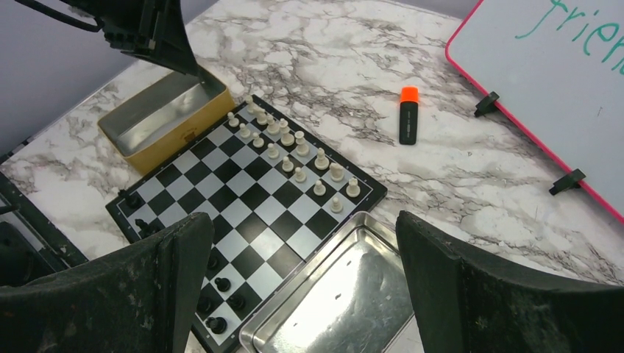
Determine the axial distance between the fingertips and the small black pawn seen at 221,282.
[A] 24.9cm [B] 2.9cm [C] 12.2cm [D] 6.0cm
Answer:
D
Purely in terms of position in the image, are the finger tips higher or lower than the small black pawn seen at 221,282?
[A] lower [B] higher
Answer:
B
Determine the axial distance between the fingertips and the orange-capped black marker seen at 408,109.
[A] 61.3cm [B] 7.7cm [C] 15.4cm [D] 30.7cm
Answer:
D
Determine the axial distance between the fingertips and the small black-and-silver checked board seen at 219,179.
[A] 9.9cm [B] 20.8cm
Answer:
B
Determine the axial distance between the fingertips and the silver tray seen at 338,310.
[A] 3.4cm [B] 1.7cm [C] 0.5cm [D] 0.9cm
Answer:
A
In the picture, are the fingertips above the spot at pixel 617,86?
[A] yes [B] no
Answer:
B
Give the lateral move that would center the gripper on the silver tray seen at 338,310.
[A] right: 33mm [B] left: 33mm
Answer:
A
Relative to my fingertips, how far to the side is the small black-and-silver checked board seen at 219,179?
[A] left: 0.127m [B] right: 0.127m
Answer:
A
